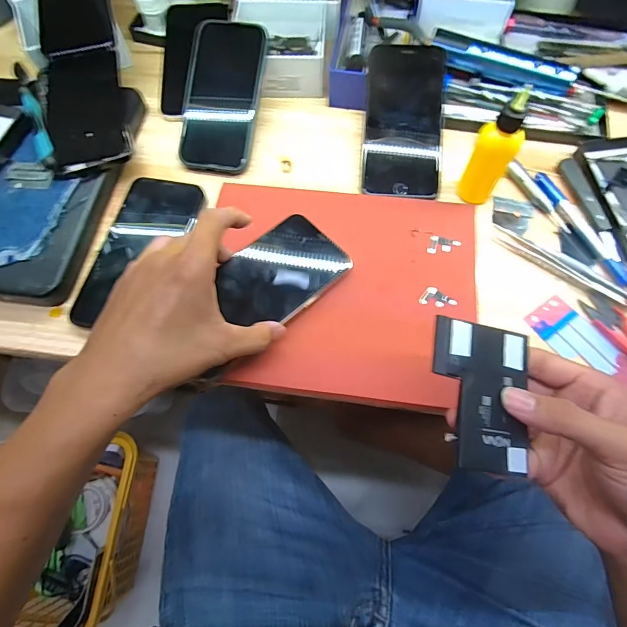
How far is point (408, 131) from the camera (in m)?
0.371
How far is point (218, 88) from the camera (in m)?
0.377
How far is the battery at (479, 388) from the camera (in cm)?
23.2
